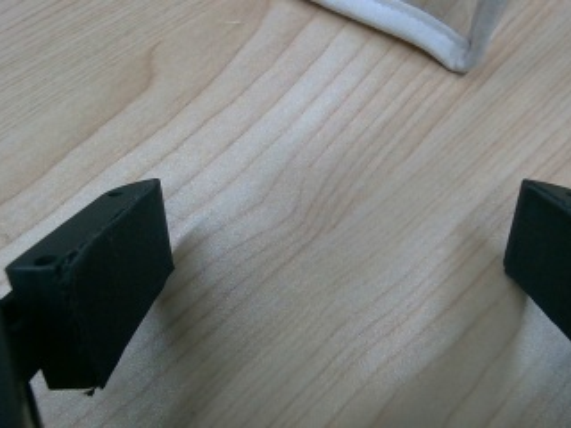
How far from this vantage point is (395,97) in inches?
4.59

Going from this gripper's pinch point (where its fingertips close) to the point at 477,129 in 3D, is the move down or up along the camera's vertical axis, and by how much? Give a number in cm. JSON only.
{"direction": "up", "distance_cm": 2.1}

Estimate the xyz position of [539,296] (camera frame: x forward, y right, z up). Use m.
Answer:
(0.075, 0.052, -0.017)

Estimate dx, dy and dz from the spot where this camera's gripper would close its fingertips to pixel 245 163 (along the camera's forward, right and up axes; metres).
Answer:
(0.003, -0.024, 0.010)

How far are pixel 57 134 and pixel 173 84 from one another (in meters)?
0.036

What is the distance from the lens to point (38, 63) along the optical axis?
126 mm

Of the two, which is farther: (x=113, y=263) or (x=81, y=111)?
(x=81, y=111)

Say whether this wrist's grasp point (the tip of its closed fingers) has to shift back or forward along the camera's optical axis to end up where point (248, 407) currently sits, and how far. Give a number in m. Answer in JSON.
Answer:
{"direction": "back", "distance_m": 0.019}

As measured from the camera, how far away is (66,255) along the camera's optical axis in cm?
6.2

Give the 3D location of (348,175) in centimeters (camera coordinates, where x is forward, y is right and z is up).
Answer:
(10.8, 1.8, 1.1)

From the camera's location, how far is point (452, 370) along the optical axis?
3.47 inches

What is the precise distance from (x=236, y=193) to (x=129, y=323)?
0.146 ft

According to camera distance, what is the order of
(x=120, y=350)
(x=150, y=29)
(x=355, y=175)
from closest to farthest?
(x=120, y=350)
(x=355, y=175)
(x=150, y=29)

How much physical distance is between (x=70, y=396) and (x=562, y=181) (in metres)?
0.136

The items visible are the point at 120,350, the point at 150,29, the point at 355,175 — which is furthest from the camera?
the point at 150,29

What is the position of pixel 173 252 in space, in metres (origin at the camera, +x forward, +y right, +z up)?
(0.102, -0.028, -0.010)

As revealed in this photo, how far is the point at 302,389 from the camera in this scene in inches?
3.49

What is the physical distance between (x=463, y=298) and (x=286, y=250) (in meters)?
0.046

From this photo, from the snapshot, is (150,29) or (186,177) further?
(150,29)

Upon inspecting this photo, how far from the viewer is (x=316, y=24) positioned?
128 millimetres

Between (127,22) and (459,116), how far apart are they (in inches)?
4.38

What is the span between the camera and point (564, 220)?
6.7 cm

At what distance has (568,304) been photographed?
0.067 meters

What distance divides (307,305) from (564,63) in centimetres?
11.4

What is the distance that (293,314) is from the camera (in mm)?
95

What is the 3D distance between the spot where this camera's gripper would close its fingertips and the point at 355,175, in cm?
0.9

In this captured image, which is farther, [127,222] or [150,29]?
[150,29]
